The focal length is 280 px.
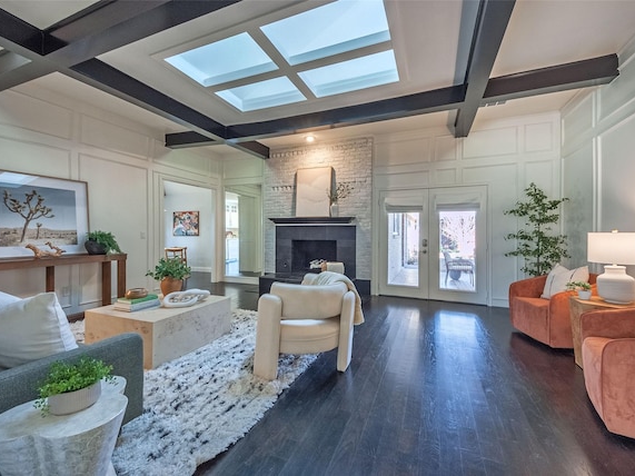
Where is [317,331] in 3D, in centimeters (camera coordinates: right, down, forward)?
(1, 80, 239)

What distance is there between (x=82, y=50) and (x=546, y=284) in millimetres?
5546

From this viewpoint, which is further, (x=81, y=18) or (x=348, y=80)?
(x=348, y=80)

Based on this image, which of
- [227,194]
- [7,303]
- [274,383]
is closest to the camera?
[7,303]

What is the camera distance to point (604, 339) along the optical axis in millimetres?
2002

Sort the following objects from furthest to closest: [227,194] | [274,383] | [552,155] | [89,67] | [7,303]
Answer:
[227,194] → [552,155] → [89,67] → [274,383] → [7,303]

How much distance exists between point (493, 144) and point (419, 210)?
5.28 ft

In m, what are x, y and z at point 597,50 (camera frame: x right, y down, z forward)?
(2.93, -1.96, 2.87)

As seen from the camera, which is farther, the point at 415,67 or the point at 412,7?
the point at 415,67

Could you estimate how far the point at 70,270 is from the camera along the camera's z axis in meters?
4.33

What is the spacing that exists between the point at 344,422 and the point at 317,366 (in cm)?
80

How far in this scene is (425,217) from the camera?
5188 mm

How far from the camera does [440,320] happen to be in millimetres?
3942

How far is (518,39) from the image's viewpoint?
2710 mm

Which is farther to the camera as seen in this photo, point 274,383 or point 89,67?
point 89,67

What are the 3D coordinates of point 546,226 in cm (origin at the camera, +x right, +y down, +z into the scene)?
(368, -19, 443)

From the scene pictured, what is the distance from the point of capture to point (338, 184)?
582 cm

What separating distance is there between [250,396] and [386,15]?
3329 millimetres

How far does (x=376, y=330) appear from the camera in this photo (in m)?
3.58

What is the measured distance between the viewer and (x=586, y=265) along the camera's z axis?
3641mm

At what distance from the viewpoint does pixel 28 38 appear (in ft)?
8.73

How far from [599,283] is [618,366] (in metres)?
1.26

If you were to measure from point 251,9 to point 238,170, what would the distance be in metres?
4.81
